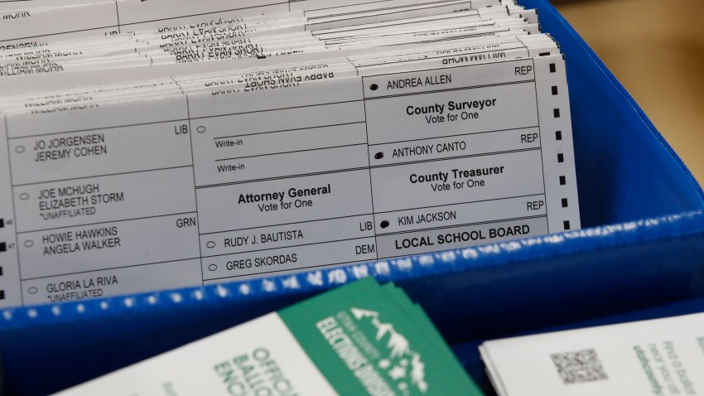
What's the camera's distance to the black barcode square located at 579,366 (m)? approx. 0.412 m
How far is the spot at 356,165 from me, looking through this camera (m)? approx. 0.482 m
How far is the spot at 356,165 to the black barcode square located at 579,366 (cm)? approx. 12.8 cm
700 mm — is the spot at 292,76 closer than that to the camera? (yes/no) yes
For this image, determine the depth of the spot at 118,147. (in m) approx. 0.471 m
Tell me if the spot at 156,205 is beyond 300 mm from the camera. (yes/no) yes
